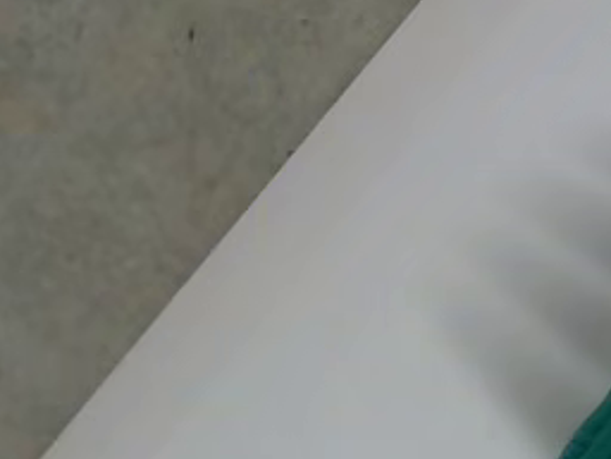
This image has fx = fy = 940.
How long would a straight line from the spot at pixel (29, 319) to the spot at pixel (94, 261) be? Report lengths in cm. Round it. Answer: 5 cm
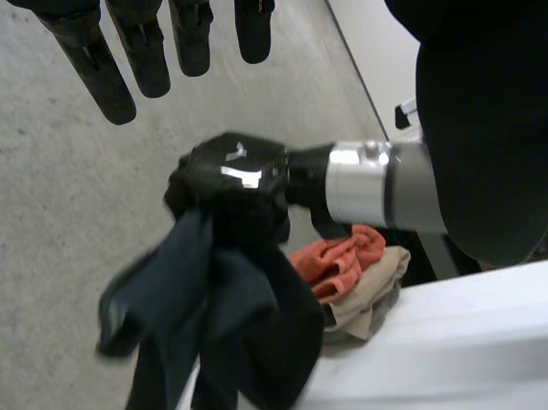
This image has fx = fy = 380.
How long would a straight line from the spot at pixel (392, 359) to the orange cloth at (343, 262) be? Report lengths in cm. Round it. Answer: 15 cm
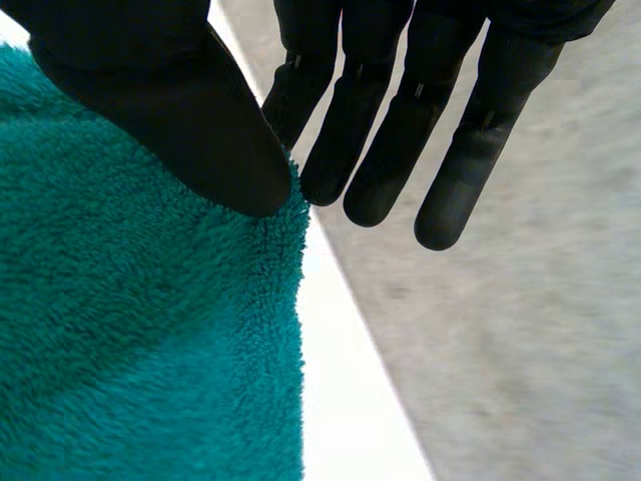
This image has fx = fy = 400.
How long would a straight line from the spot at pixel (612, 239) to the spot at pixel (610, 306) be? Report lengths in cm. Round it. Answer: 8 cm
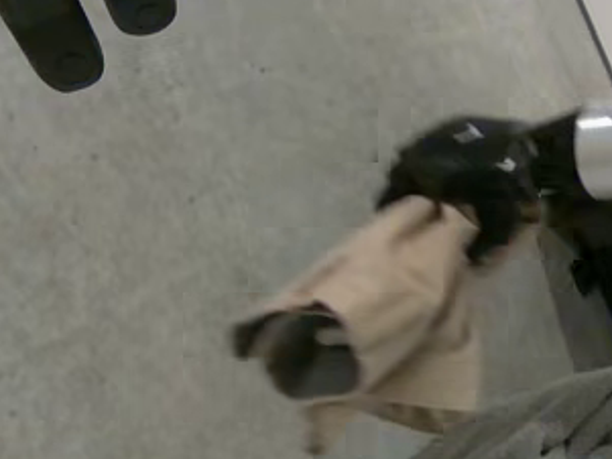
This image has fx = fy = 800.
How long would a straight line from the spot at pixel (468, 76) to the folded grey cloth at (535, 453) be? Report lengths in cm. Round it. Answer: 127 cm
